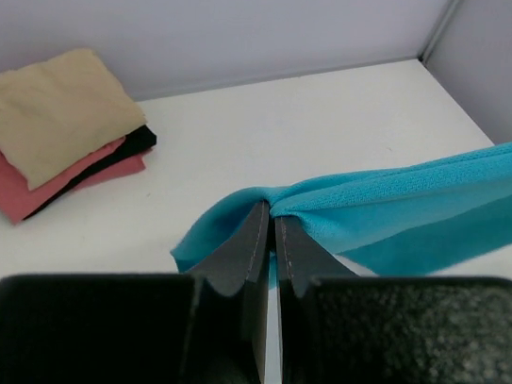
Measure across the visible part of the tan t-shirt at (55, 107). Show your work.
Real size ≈ 18.6 cm
Endpoints: (30, 65), (84, 156)
Apparent size = √((84 − 30)² + (156 − 65)²) = 106 px
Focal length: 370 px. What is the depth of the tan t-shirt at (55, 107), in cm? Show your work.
Distance from the camera = focal length × real size ÷ apparent size = 370 × 18.6 ÷ 106 = 64.9 cm
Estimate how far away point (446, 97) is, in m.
1.013
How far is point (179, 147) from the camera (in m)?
0.776
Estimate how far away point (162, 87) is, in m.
0.879
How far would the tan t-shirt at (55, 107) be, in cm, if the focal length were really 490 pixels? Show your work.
Distance from the camera = focal length × real size ÷ apparent size = 490 × 18.6 ÷ 106 = 86.0 cm
